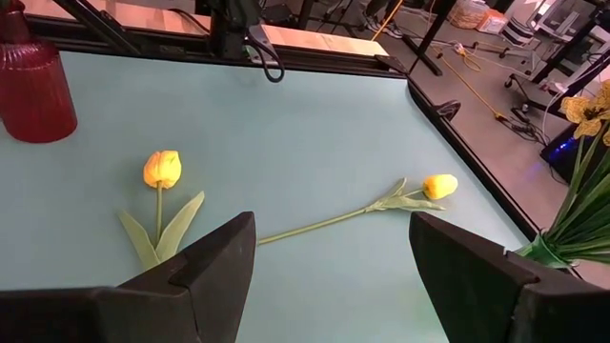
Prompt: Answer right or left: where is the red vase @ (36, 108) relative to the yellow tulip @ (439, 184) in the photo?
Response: left

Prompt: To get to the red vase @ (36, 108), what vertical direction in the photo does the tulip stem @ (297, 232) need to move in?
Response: up

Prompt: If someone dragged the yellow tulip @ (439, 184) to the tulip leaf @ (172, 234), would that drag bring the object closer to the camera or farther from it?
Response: closer

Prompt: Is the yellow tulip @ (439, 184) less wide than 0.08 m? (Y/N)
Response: Y

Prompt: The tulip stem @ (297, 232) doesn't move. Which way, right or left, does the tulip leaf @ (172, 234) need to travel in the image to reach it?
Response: right

